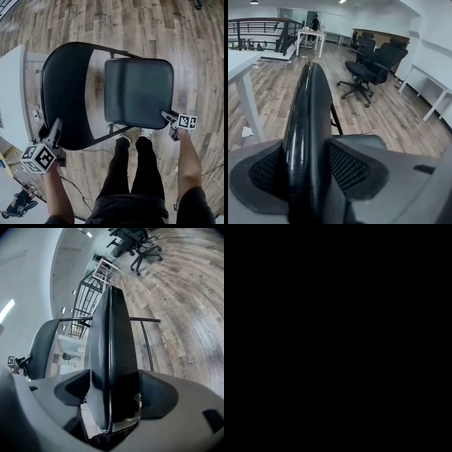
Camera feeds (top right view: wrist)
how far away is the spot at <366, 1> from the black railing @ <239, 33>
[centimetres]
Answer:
643 cm
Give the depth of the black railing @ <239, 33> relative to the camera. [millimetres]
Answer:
1173 mm
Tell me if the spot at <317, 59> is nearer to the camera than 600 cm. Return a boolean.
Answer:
true
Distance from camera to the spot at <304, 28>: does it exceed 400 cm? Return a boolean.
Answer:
false
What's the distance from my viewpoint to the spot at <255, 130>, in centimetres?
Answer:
49 cm
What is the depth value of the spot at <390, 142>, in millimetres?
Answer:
1258 mm
